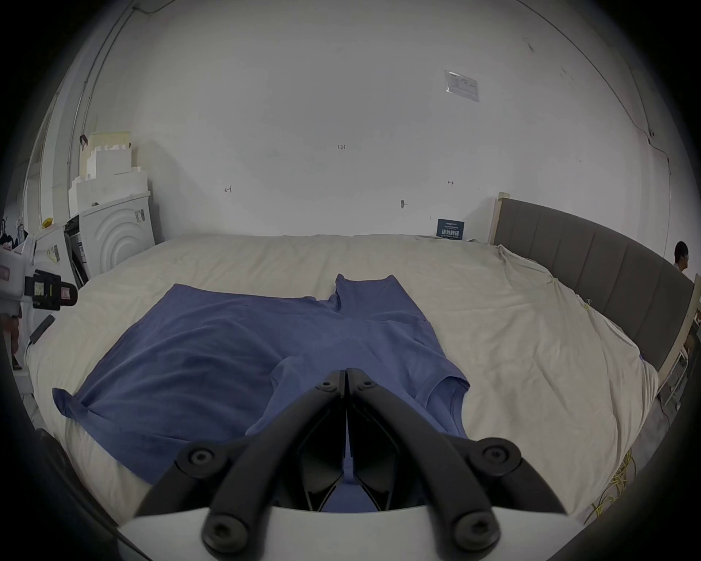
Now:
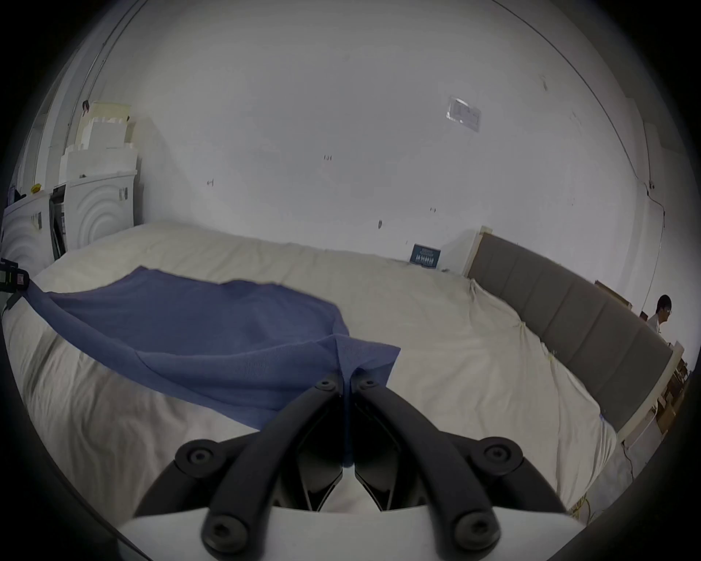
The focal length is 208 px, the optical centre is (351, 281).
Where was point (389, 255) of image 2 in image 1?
[416, 232]
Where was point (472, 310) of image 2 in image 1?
[507, 271]
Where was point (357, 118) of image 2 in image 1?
[362, 105]
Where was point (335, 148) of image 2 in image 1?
[346, 136]
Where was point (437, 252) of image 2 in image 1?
[461, 224]
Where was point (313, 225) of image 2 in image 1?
[337, 215]
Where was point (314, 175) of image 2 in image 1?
[330, 166]
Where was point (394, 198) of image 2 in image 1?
[411, 177]
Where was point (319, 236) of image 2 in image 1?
[345, 224]
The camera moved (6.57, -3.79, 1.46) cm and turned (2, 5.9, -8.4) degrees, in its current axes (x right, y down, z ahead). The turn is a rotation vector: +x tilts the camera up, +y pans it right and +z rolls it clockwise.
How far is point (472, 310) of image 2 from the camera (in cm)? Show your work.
Same point in image 1: (507, 271)
Lens distortion: too large to triangulate
Depth by eye ≈ 67.9 cm
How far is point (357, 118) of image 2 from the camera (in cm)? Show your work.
Same point in image 1: (362, 105)
Lens distortion: too large to triangulate
Depth by eye ≈ 83.8 cm
